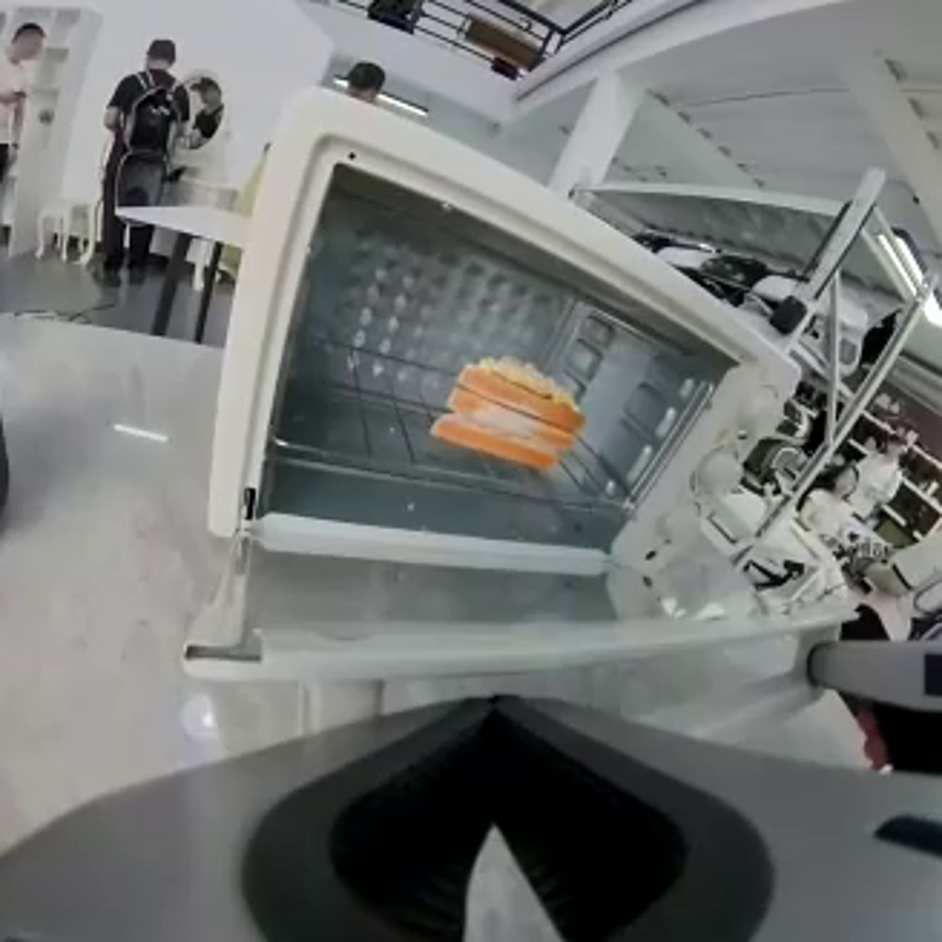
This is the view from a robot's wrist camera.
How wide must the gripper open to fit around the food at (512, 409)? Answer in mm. 74
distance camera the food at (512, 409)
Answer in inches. 12.9
